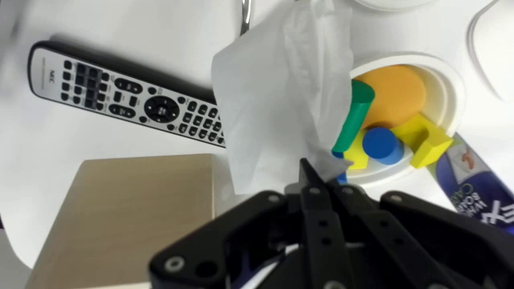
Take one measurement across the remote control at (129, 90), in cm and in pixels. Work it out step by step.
True span: about 4.9 cm
Edge pixels: (121, 119), (136, 66)
Span in the image = sqrt((136 - 121)^2 + (119 - 66)^2) = 55 px
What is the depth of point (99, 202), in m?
0.27
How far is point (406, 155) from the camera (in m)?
0.30
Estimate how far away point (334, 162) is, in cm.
14.7
